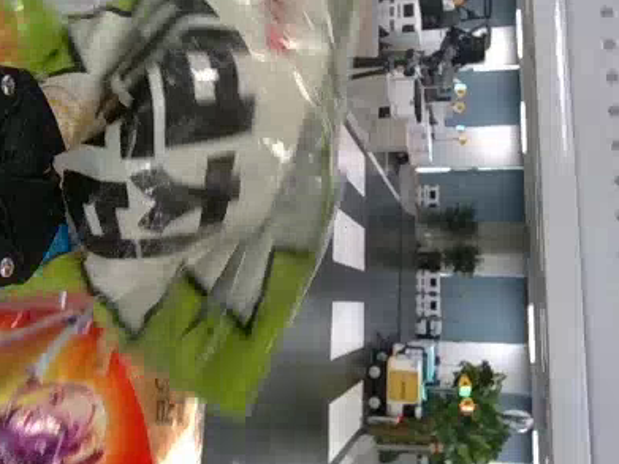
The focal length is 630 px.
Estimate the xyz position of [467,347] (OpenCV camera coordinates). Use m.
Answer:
(2.033, 1.479, 8.346)

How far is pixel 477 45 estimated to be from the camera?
6.510 ft

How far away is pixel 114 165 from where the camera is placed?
0.527ft

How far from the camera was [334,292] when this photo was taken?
19.539 feet

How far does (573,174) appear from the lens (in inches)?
11.10

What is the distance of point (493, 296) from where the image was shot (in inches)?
327.28

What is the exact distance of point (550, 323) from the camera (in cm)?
27.6

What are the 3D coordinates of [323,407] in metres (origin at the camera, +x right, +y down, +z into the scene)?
(0.114, 1.502, 5.537)

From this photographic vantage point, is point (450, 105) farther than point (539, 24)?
Yes

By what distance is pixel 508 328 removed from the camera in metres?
8.24

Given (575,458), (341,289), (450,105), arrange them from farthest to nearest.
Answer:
(450,105)
(341,289)
(575,458)

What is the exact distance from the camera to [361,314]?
23.153 feet

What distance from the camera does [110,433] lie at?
0.947 ft

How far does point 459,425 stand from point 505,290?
1.81 m

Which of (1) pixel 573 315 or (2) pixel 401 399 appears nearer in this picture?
(1) pixel 573 315

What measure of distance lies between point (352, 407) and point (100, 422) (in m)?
6.60

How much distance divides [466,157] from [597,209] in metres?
8.31

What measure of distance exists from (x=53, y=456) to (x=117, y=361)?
48 millimetres

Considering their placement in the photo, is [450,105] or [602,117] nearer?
[602,117]

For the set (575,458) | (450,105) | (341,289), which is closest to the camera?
(575,458)

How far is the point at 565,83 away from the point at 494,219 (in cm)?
835.6

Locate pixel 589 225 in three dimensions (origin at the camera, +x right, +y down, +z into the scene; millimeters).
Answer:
(122, -3, 278)

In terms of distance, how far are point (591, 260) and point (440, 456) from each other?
7.83 metres
